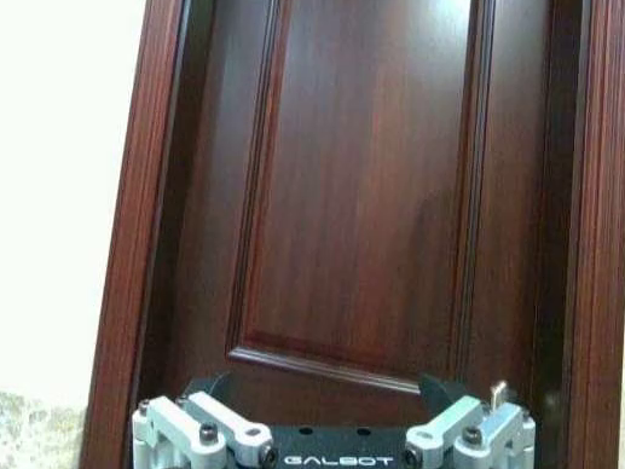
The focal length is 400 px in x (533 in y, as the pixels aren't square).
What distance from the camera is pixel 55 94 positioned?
723 mm

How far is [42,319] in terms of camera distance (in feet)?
2.193

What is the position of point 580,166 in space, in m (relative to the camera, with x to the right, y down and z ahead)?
(0.439, -0.083, 0.647)

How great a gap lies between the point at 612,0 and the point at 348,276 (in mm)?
556

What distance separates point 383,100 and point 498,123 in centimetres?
22.2

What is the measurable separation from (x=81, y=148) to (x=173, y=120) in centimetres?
17.8

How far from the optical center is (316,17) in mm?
812

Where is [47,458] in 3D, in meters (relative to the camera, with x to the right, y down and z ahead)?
(-0.435, 0.276, 0.624)

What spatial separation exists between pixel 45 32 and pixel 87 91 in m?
0.129

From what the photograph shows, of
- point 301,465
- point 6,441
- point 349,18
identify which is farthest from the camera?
point 349,18

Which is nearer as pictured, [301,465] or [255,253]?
[301,465]

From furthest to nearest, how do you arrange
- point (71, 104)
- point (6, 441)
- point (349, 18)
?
point (349, 18)
point (71, 104)
point (6, 441)

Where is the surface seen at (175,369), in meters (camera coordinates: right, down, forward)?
(-0.261, 0.194, 0.739)

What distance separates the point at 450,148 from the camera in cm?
76.5

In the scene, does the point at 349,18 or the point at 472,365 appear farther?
the point at 349,18

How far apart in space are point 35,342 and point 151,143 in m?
0.329

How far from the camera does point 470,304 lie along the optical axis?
2.384 ft

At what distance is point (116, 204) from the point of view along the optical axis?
661 mm

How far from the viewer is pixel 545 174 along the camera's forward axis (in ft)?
2.429

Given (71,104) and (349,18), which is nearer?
(71,104)

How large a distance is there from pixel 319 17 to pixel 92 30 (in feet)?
1.430

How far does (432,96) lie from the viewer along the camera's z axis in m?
0.779

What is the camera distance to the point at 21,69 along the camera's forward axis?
2.406ft
